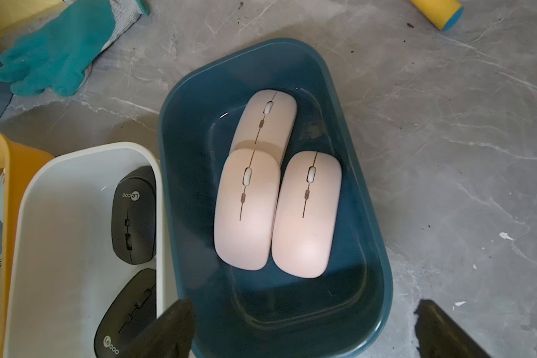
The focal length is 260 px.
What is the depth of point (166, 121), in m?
0.245
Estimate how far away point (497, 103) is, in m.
0.249
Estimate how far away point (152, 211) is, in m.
0.270
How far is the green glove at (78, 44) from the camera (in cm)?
35.2
